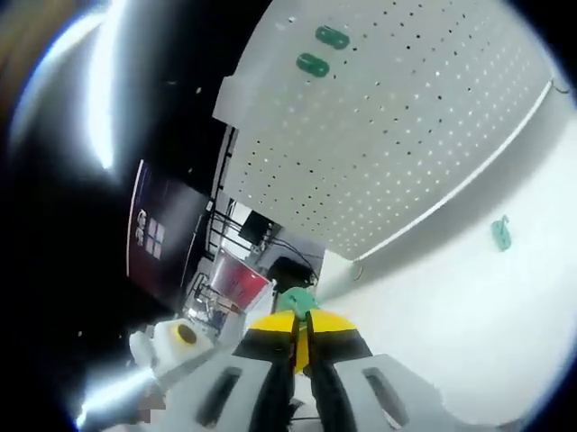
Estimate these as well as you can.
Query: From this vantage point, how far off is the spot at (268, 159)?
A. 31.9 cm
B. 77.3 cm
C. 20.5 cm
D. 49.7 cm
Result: A
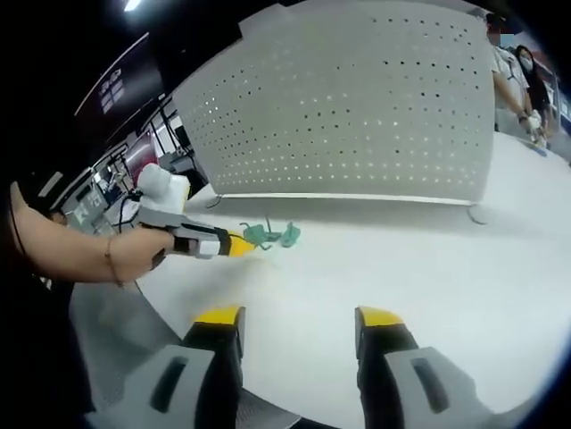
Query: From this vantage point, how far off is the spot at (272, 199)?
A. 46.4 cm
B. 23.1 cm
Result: A
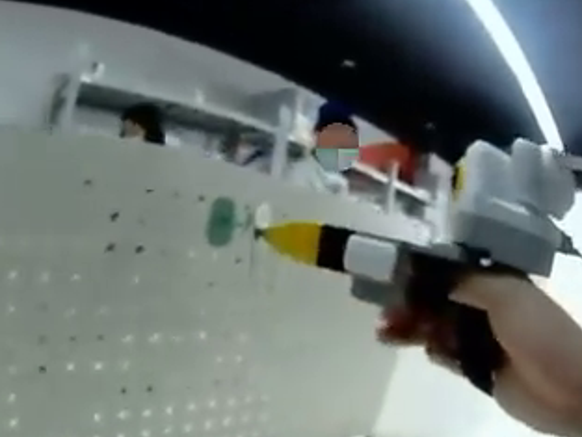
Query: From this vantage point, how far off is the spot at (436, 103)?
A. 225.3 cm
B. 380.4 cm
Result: B
